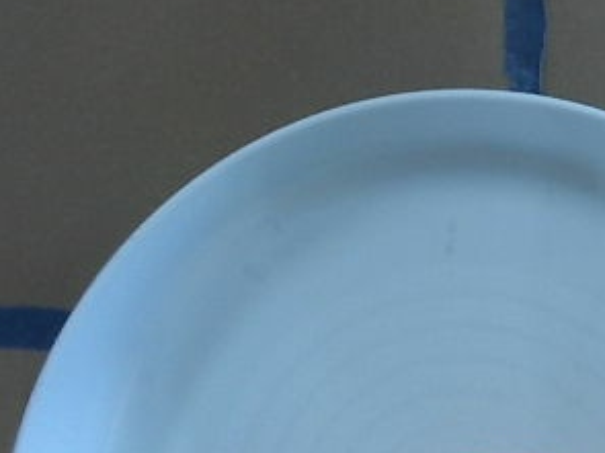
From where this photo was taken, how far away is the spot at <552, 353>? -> 8.0 in
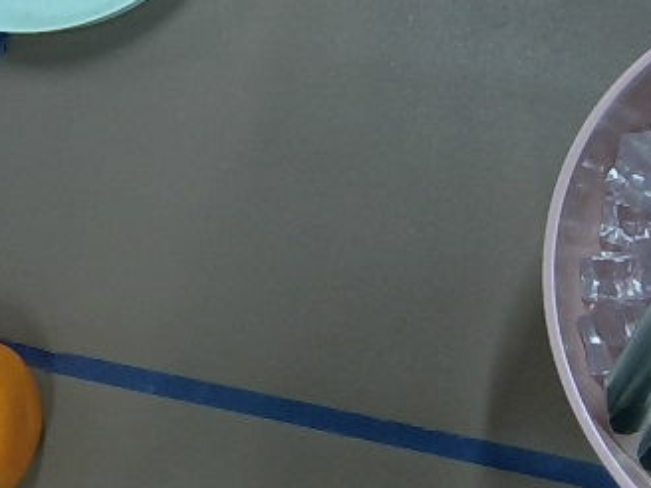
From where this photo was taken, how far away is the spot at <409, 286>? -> 15.5 in
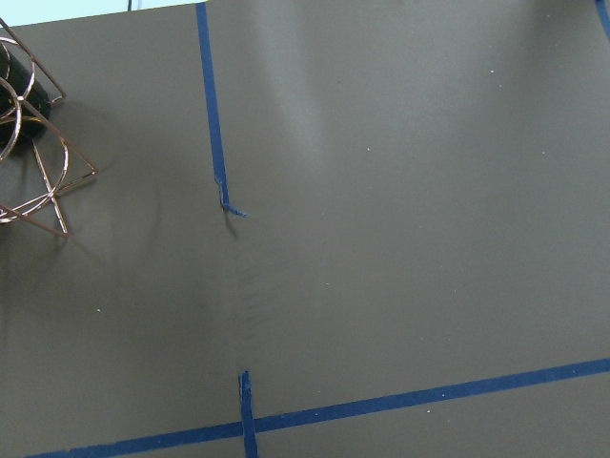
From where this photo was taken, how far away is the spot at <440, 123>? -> 16.0 in
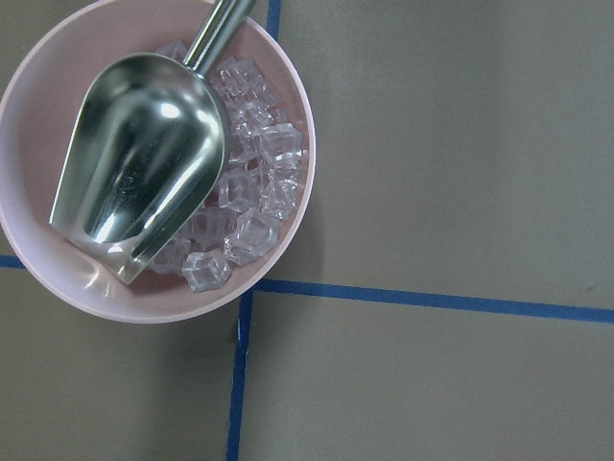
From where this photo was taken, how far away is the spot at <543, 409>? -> 13.0 in
